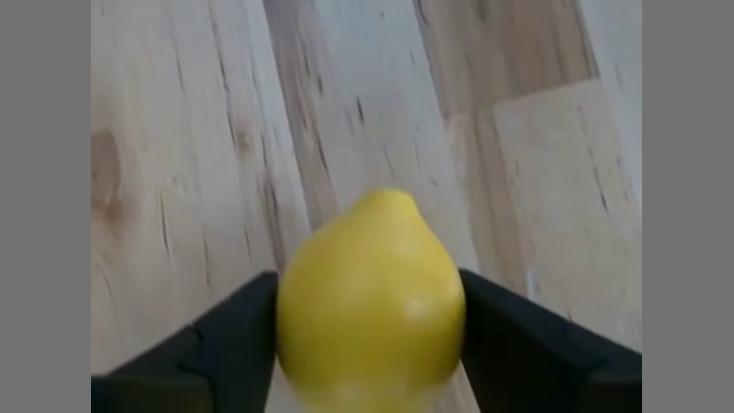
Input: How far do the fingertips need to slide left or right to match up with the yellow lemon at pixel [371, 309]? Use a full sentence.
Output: The left-right offset of the yellow lemon at pixel [371, 309] with respect to the end effector is 0.003 meters left.
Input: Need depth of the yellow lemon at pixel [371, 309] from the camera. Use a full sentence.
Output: The z-distance from the camera to the yellow lemon at pixel [371, 309] is 0.081 meters.
